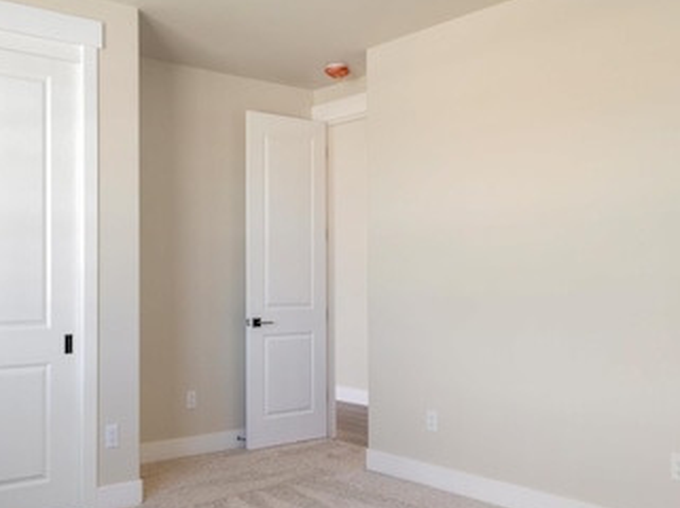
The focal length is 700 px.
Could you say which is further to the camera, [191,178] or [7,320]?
[191,178]

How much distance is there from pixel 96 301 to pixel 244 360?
168 centimetres

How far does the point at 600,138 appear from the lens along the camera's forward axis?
3.60m

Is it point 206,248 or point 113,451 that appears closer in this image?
point 113,451

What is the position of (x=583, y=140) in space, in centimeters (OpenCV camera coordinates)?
(113, -54, 366)

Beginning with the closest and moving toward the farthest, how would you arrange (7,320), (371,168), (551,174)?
(7,320), (551,174), (371,168)

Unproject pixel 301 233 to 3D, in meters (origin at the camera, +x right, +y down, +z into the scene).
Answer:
(-0.30, -0.15, 5.16)

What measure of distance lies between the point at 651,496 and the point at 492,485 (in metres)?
0.78

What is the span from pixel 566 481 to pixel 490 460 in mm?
411

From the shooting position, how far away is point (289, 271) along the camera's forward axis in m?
5.06

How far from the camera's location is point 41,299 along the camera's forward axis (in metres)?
3.31

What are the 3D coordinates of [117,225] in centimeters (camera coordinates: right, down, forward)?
(-118, -15, 357)

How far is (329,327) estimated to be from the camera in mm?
5320

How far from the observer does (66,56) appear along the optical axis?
3.42 metres

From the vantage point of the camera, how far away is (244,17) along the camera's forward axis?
3.86 meters

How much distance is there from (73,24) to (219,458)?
9.27 ft

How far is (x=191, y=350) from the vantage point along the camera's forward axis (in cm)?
468

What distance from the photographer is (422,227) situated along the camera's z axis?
431 centimetres

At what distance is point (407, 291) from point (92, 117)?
2110 millimetres

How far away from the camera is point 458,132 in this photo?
4.15 m

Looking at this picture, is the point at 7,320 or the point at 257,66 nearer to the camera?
the point at 7,320

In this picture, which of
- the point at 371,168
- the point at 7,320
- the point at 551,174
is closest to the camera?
the point at 7,320

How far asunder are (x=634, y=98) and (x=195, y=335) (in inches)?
114
